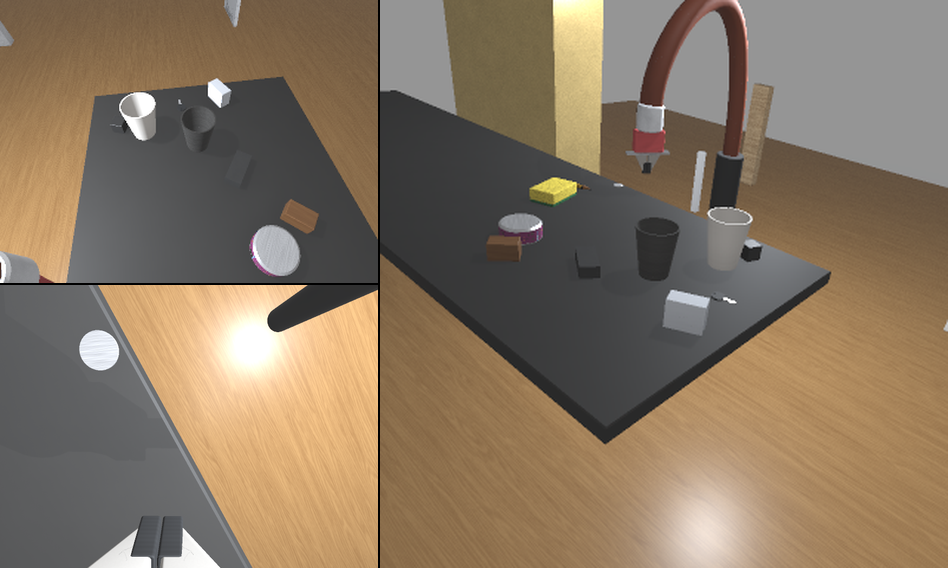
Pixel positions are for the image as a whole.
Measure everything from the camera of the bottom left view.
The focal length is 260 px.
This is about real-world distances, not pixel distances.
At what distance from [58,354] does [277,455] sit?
106.8cm

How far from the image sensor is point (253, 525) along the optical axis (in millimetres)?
1178

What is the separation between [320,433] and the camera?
109.8cm

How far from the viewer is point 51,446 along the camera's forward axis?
18.3cm

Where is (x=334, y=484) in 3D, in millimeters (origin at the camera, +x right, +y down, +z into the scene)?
(651, 261, 1147)

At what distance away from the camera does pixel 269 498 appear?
3.780 ft

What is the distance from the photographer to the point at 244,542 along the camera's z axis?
1194 mm

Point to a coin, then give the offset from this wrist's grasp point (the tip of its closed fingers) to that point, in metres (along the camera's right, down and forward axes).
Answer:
(98,350), offset (-0.046, -0.100, 0.040)

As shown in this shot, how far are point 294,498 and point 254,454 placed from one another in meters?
0.282

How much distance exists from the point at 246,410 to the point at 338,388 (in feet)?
1.268

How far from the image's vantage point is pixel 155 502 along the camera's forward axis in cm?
19.4

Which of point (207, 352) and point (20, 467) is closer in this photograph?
point (20, 467)

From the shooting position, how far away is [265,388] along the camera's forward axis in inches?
41.45

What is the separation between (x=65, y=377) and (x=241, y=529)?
1.174 metres

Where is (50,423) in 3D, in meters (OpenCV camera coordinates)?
(-0.098, -0.002, 0.180)

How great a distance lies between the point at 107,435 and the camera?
183 mm

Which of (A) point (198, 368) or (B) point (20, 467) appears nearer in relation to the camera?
(B) point (20, 467)
